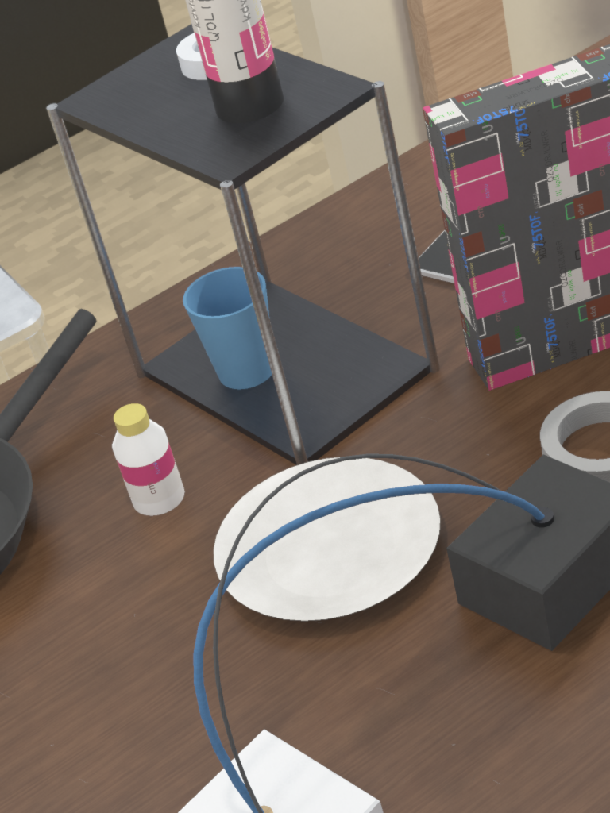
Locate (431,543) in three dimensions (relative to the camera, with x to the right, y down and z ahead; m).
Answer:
(0.107, 0.115, 1.455)

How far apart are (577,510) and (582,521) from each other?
1.4cm

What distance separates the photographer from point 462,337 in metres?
1.695

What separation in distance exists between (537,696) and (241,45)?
577 mm

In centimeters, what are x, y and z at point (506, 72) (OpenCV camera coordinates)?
(34.2, -56.7, 293.5)

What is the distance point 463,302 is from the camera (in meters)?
1.601

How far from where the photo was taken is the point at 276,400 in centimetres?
166.4

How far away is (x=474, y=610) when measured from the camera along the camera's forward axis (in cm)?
141.0

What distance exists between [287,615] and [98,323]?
214.3 centimetres

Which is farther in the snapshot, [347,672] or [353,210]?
[353,210]

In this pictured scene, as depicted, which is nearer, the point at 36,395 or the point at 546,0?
the point at 36,395

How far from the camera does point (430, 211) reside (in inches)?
73.89

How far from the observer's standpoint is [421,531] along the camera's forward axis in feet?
4.845

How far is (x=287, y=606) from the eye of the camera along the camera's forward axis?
1442 millimetres

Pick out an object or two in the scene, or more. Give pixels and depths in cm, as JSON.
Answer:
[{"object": "plate", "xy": [332, 545], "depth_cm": 150.2}, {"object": "bottle", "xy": [146, 462], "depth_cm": 154.6}]

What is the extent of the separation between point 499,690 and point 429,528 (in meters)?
0.179

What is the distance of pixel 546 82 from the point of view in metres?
1.481

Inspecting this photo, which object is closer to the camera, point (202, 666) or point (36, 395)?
point (202, 666)
